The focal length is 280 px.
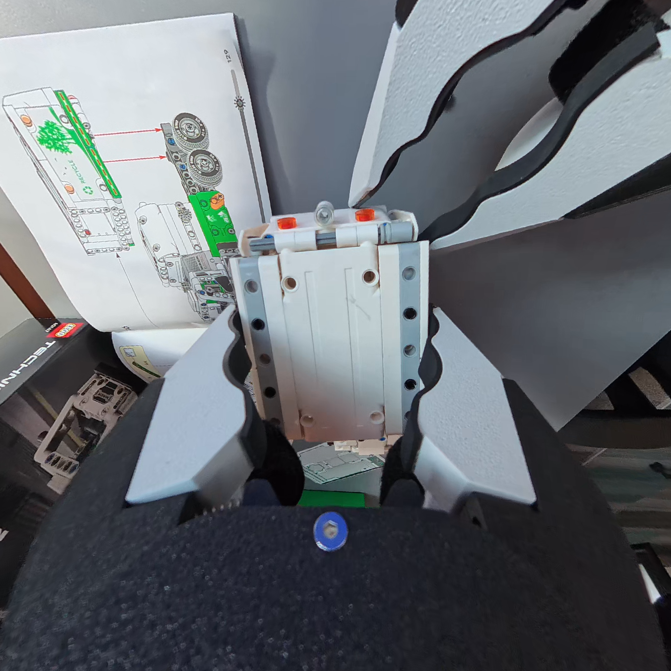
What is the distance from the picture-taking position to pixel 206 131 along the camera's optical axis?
168 millimetres

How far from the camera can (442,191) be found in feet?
0.627

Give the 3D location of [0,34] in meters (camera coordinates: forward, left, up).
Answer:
(0.145, 0.173, 0.156)

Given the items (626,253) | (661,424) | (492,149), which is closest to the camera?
(492,149)

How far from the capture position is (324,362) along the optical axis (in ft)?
0.412

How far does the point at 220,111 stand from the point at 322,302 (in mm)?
138

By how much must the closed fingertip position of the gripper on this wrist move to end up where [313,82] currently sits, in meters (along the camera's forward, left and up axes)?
(0.003, 0.012, 0.126)

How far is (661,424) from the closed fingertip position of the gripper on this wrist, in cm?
60.5

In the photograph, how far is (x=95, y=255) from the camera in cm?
21.2

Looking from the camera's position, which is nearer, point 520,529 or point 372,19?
point 520,529

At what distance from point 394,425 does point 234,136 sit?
189 mm

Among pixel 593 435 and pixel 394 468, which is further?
pixel 593 435

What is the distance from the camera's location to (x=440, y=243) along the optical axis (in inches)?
4.72

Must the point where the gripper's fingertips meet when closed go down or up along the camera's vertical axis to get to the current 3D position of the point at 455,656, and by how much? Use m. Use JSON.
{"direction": "down", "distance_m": 0.057}

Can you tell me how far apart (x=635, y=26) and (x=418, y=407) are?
11.2 cm

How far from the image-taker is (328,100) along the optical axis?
0.161 metres

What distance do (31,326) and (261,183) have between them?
25.8 cm

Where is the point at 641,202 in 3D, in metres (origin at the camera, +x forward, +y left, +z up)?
(0.193, -0.209, 0.091)

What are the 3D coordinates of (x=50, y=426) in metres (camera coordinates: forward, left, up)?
(0.223, 0.226, -0.072)

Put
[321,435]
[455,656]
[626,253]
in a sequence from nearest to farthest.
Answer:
[455,656]
[321,435]
[626,253]

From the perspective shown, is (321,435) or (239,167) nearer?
(321,435)

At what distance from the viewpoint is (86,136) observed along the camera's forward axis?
17.1cm

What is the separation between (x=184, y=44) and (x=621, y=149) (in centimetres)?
19.8

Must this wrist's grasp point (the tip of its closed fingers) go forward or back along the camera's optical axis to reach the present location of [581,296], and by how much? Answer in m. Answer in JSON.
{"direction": "forward", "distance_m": 0.090}

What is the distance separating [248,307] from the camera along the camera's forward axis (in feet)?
0.389

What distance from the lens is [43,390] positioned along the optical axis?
0.720 feet
